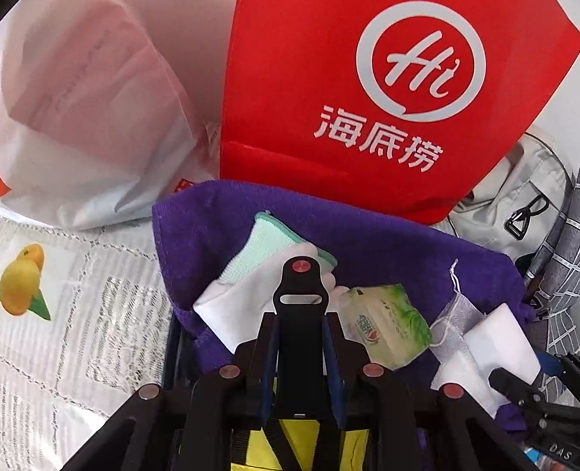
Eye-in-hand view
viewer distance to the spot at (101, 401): 4.5 inches
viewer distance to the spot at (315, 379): 4.0 inches
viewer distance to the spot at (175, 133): 6.7 inches
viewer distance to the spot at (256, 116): 6.6 inches
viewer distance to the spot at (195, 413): 2.1 inches
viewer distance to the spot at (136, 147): 5.6 inches
